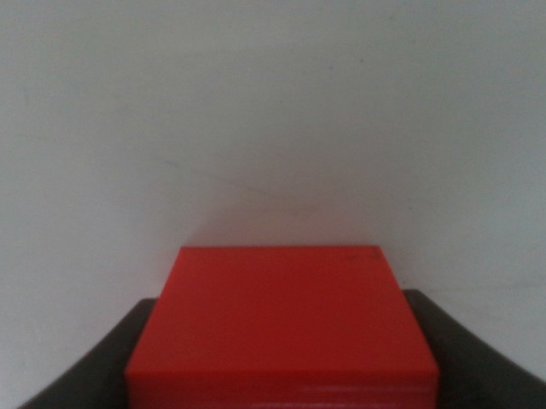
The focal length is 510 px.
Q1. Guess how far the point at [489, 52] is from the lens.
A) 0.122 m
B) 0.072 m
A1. A)

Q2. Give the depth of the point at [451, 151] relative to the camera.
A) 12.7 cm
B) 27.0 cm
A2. A)

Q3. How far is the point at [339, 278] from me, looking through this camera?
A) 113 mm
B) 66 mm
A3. A)

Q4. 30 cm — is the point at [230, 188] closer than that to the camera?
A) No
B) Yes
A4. B)

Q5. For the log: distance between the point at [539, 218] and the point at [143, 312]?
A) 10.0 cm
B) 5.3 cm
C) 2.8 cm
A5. A)

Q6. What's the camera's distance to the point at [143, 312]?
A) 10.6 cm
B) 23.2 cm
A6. A)

